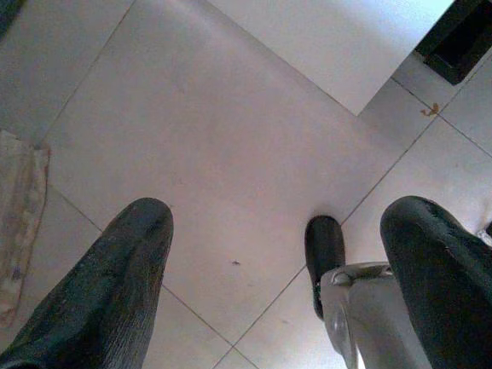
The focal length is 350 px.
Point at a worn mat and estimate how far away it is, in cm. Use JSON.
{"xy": [9, 221], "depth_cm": 70.9}
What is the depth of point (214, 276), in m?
0.66
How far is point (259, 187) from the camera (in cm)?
63.8
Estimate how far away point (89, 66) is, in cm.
67.9
